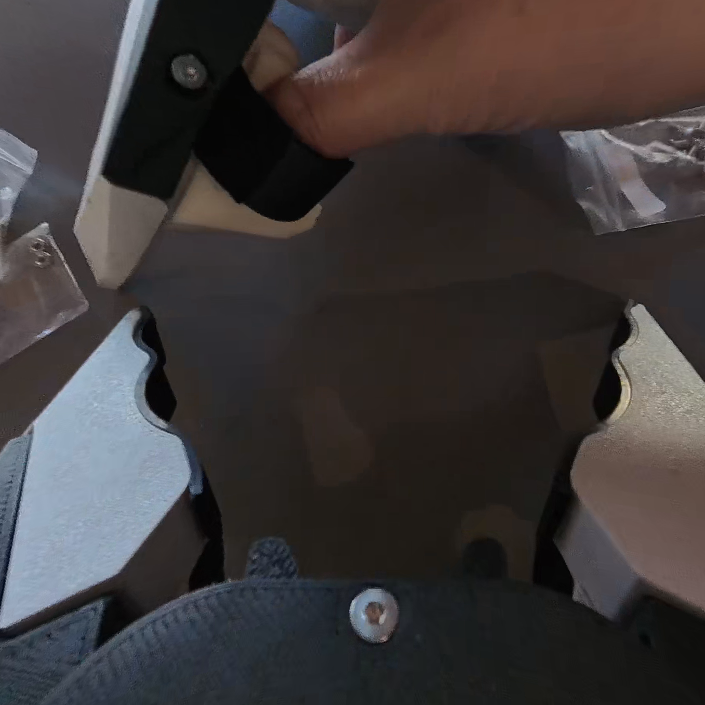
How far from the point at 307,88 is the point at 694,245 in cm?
13.5

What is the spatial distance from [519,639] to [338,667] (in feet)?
0.068

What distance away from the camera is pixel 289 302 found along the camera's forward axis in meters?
0.145

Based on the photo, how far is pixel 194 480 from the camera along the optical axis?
0.075 meters

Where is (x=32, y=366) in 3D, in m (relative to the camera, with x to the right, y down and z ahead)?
(-0.107, 0.003, 0.153)

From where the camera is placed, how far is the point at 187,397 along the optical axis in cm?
14.5

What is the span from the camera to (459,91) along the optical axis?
77 millimetres

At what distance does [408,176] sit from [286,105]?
6.9 cm

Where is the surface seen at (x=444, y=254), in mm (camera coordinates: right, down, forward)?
(33, -35, 141)

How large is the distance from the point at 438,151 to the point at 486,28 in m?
0.078

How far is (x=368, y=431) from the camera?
0.449 ft

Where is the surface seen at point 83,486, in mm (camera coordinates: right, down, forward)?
(-44, 21, 76)

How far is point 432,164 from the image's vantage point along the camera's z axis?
14.5 centimetres

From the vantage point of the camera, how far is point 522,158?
141 millimetres

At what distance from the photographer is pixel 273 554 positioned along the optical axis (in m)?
0.069

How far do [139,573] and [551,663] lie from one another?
0.055 meters

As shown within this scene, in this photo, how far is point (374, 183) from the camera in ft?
0.482
